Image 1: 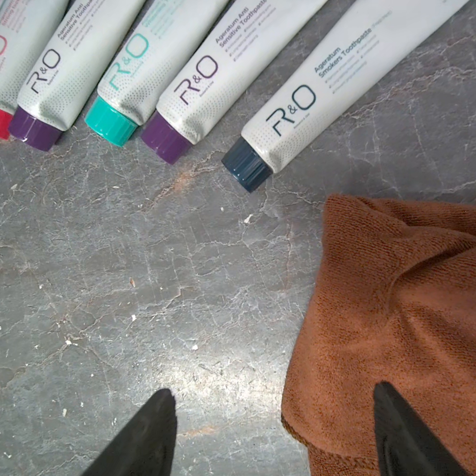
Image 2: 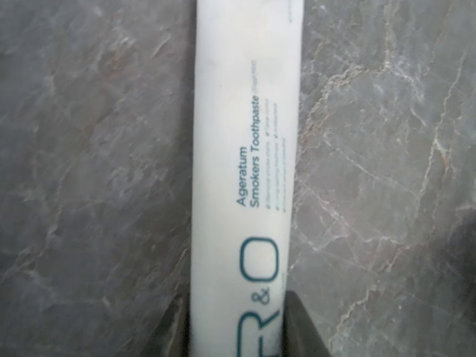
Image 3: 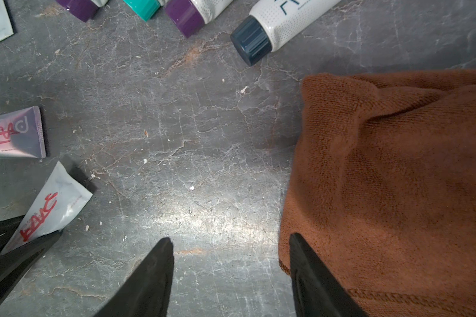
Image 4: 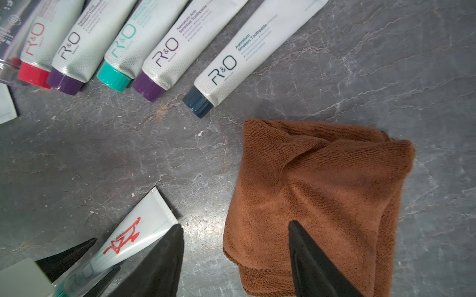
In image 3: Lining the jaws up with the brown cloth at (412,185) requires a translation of 11.4 cm to the right and 0.9 cm up.
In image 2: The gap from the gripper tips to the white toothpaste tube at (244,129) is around 5.9 cm.
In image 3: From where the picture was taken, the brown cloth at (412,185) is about 12.6 cm away.
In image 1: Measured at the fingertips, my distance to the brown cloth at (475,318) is 12.2 cm.
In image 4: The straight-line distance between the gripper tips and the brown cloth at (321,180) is 10.4 cm.
